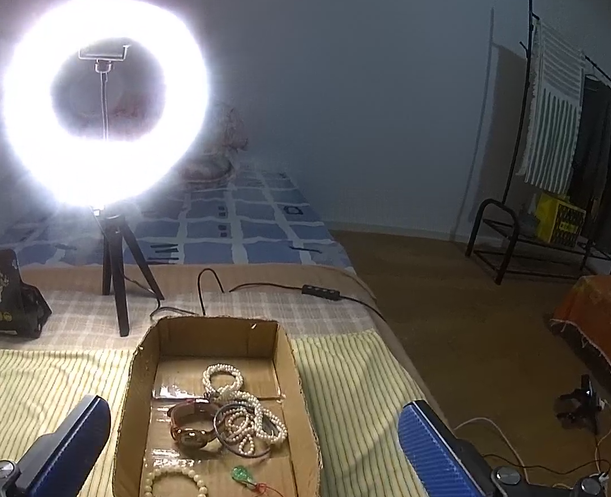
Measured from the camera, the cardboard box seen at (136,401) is 30.3 centimeters away.
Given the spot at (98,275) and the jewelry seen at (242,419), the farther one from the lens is the spot at (98,275).
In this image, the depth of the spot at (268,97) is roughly 158.5 centimeters.
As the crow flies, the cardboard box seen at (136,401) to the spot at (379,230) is 186.6 centimeters.
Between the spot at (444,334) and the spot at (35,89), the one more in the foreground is the spot at (35,89).
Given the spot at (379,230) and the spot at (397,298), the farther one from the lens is the spot at (379,230).
